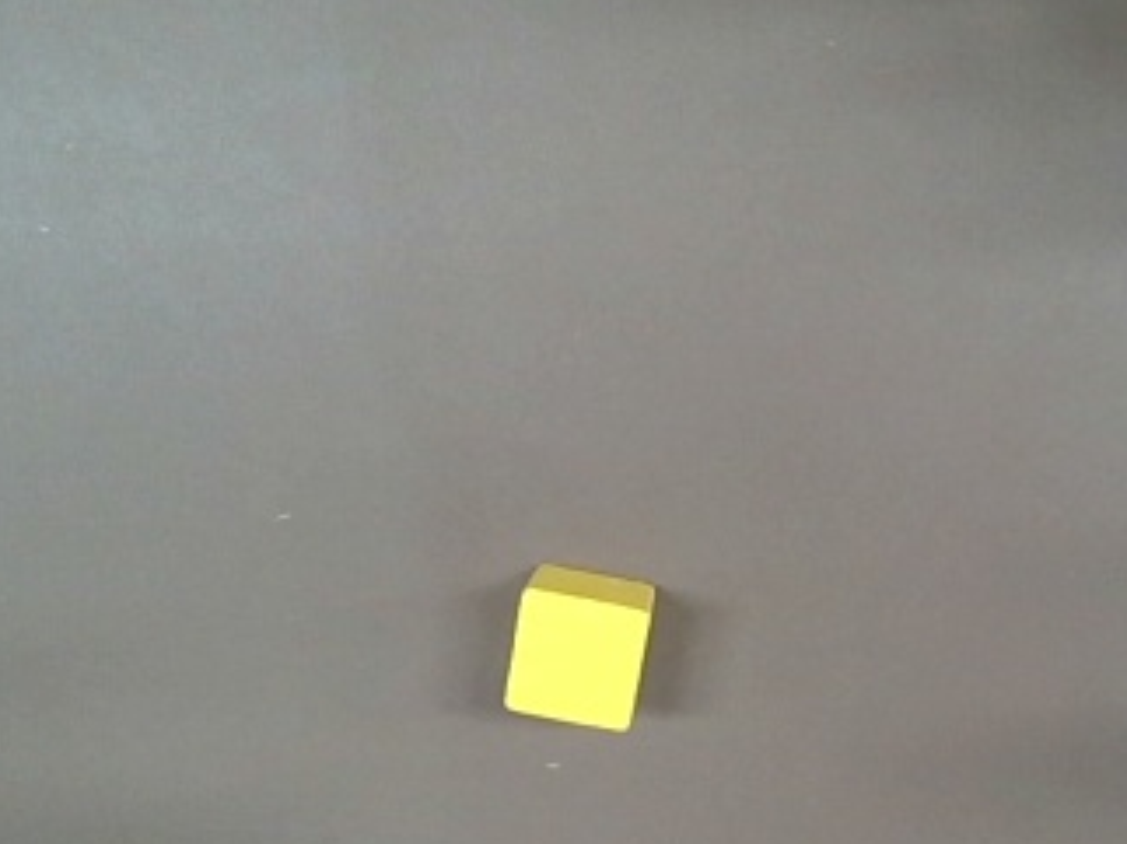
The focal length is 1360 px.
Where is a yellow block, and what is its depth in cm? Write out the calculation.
Position in the image: (579, 649)
Opposite edges: (567, 724), (592, 572)
Apparent span = √((592 - 567)² + (724 - 572)²) = 154 px
True span ≈ 6.0 cm
Depth = focal length × true span / apparent span = 1360 × 6.0 / 154 = 53.0 cm
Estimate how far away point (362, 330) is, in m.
0.538
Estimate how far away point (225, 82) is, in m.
0.517
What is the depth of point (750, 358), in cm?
54.1
